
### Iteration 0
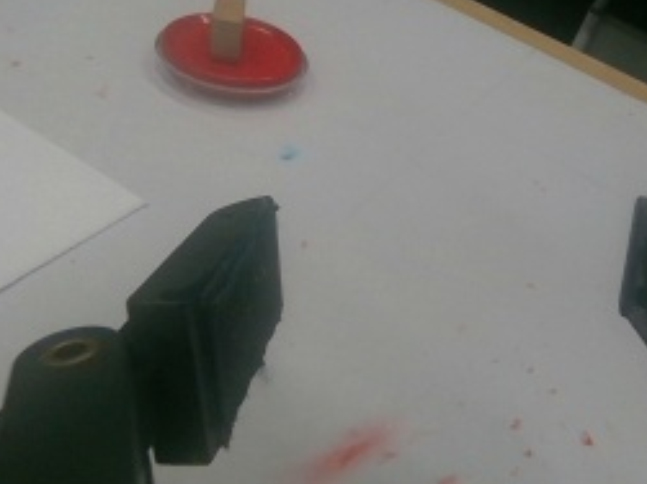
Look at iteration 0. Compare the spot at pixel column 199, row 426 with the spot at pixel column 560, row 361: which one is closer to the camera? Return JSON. {"answer": "spot at pixel column 199, row 426"}

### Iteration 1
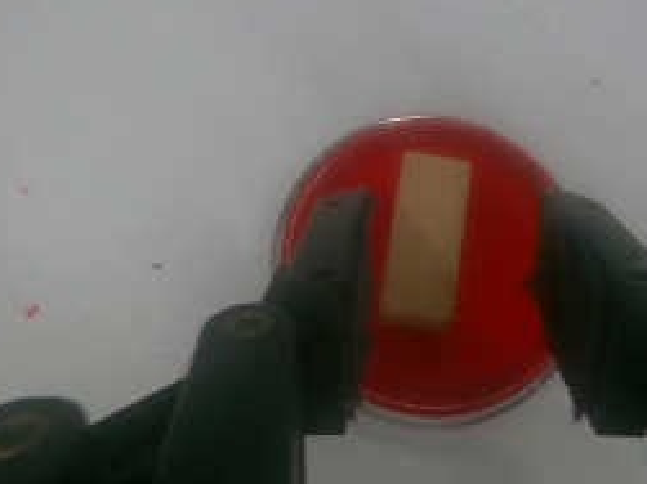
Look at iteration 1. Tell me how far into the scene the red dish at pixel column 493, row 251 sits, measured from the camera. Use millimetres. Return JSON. {"answer_mm": 137}
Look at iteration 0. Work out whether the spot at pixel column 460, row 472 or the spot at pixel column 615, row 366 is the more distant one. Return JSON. {"answer": "spot at pixel column 615, row 366"}
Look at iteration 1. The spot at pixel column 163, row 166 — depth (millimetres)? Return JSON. {"answer_mm": 163}
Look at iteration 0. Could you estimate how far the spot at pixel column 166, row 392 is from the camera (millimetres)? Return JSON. {"answer_mm": 74}
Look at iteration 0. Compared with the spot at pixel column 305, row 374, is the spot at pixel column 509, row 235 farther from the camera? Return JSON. {"answer": true}
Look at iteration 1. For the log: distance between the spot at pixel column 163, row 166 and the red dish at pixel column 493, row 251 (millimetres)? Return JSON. {"answer_mm": 93}
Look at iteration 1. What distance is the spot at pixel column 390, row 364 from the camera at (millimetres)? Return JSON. {"answer_mm": 132}
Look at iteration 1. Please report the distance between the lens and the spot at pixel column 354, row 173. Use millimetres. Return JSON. {"answer_mm": 144}
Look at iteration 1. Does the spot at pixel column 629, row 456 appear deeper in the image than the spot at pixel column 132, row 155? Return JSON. {"answer": false}
